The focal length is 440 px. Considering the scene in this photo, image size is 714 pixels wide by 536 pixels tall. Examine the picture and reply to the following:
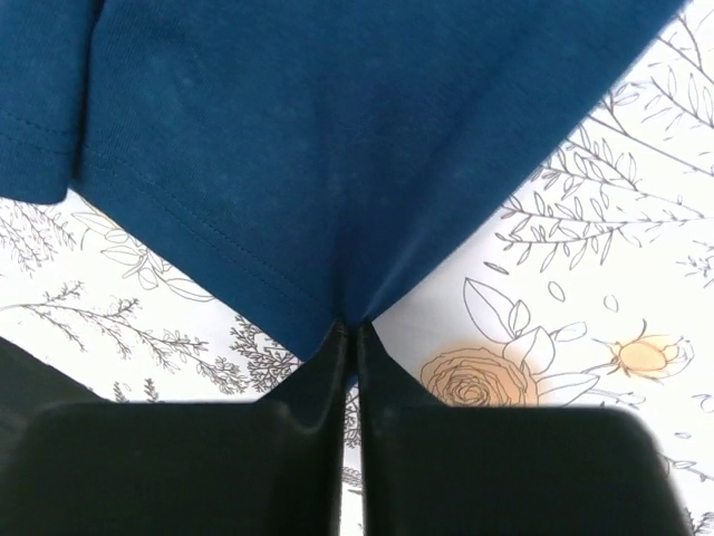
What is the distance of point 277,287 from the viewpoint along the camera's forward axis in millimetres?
153

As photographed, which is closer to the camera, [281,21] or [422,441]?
[422,441]

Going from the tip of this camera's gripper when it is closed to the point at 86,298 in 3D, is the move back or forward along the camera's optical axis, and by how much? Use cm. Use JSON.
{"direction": "forward", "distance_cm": 3.3}

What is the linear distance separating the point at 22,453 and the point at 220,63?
0.12 m

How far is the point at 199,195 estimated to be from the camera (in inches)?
5.77

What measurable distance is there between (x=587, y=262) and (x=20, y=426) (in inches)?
11.25

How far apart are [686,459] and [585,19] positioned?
0.14m

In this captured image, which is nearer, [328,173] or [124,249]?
[328,173]

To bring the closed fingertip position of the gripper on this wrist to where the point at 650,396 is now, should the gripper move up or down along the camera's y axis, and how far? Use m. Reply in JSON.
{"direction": "down", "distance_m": 0.020}

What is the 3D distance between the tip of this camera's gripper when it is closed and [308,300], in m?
0.02

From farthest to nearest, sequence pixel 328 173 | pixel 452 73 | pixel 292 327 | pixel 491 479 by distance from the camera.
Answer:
pixel 292 327 > pixel 328 173 > pixel 452 73 > pixel 491 479

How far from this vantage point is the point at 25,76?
13.1 centimetres

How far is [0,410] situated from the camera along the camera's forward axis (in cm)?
23.4

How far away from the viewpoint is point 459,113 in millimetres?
116

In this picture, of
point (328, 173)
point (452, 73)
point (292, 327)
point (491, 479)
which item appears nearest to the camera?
point (491, 479)

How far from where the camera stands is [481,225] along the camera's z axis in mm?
126

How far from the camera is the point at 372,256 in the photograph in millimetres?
138

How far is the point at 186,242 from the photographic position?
155 mm

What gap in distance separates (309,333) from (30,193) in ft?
0.34

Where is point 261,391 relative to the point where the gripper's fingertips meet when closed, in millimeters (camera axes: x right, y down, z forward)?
(-37, 29, 28)

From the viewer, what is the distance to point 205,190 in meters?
0.14

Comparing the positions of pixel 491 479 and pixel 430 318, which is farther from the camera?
pixel 430 318

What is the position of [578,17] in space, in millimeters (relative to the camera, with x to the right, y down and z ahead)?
(51, -59, 100)

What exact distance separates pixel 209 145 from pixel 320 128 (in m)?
0.04

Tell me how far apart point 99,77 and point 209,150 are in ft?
0.13

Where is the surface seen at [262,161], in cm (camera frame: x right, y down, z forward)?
(-2.9, -3.4, 13.5)

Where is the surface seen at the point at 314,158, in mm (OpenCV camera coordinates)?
(-13, -34, 131)
